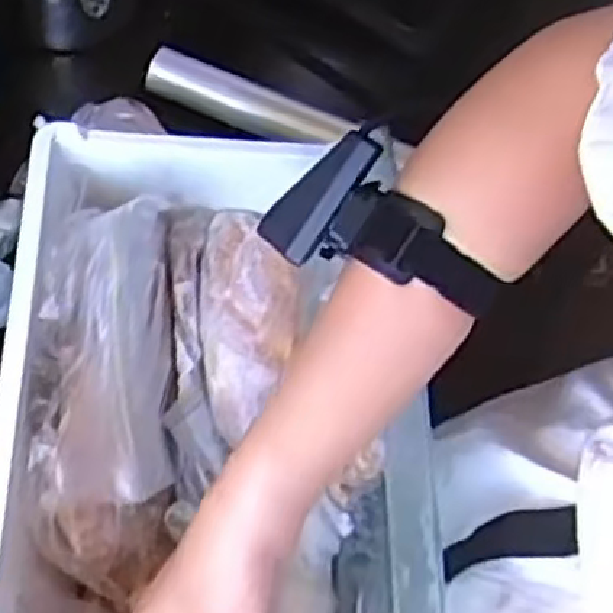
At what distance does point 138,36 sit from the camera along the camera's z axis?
84.4 cm

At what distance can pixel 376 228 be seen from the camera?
16.84 inches

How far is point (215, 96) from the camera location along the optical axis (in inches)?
30.52

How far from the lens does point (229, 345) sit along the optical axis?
1.917 ft

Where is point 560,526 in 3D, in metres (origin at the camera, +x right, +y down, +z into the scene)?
(0.113, 0.098, 0.471)

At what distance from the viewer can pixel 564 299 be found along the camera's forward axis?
0.661 meters

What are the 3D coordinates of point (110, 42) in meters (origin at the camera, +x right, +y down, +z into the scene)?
(-0.180, -0.243, 0.841)

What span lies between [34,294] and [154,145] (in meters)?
0.118

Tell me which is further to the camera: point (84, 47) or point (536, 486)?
point (84, 47)

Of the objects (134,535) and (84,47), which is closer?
(134,535)

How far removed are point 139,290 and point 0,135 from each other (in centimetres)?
39.5

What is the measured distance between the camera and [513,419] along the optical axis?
0.567 m

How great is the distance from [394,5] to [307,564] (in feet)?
1.672

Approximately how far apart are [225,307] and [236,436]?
7.9 cm

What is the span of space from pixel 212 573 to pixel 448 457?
18.2 centimetres

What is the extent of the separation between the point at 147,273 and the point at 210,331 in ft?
0.278

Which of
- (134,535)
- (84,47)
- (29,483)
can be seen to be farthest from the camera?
(84,47)

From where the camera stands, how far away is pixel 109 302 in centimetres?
49.2

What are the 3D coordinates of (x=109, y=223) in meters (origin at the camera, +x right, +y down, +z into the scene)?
(-0.110, -0.046, 0.521)

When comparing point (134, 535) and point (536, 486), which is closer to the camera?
point (536, 486)

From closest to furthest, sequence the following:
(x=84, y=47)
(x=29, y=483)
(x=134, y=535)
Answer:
(x=29, y=483)
(x=134, y=535)
(x=84, y=47)

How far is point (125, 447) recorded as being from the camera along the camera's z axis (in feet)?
1.695

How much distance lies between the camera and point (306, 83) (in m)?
0.846
